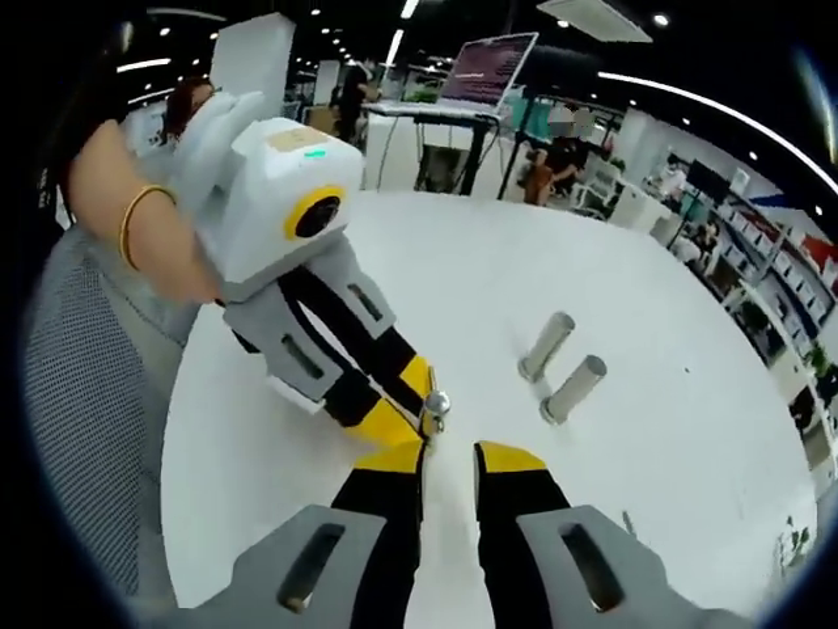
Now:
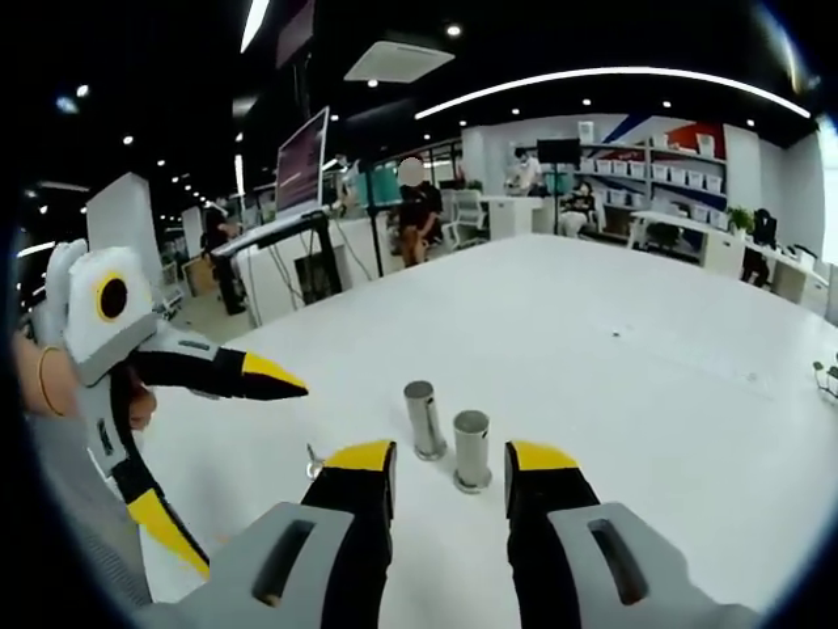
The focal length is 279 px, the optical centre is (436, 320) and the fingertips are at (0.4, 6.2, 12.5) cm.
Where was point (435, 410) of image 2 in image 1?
[562, 343]
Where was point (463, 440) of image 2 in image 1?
[578, 377]
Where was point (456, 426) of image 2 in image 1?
[585, 363]
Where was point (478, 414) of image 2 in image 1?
[601, 362]
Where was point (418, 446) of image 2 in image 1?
[526, 361]
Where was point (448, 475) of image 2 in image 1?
[537, 400]
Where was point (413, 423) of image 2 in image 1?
[538, 342]
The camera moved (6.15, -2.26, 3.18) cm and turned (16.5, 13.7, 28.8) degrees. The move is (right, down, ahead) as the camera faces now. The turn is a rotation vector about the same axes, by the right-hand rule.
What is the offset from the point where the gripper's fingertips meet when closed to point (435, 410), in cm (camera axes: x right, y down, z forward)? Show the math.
In image 1: (562, 343)
Lens distortion: too large to triangulate
Estimated depth ~ 17.7 cm
Right of the camera ~ 0.0 cm
Down from the camera ~ 5.9 cm
From the fingertips = (right, down, depth) - fingertips = (0.0, 5.9, 17.7) - (0.4, 6.2, 12.5) = (-0.4, -0.3, 5.2) cm
Between the fingers? no
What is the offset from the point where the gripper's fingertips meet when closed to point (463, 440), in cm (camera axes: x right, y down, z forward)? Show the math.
In image 1: (578, 377)
Lens distortion: too large to triangulate
Estimated depth ~ 14.3 cm
Right of the camera ~ 1.5 cm
Down from the camera ~ 6.6 cm
From the fingertips = (right, down, depth) - fingertips = (1.5, 6.6, 14.3) - (0.4, 6.2, 12.5) = (1.1, 0.4, 1.8) cm
Between the fingers? no
